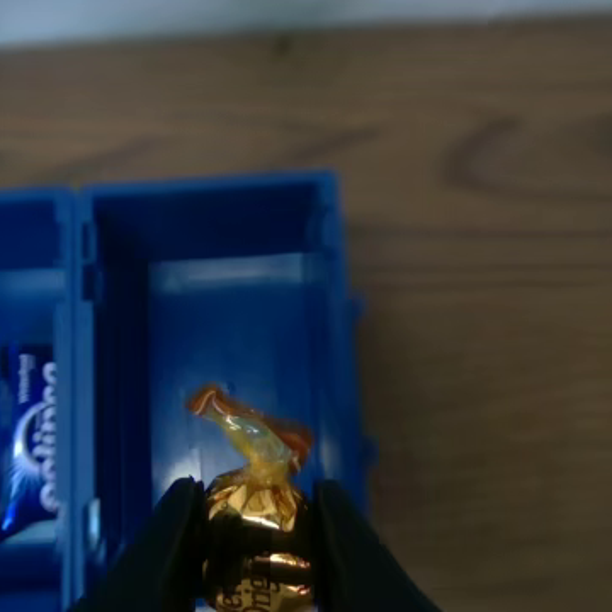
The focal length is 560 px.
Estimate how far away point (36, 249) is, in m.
0.252
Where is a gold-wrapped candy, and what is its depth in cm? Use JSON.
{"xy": [257, 568], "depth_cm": 8.0}
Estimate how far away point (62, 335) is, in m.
0.195
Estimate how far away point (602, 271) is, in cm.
29.0
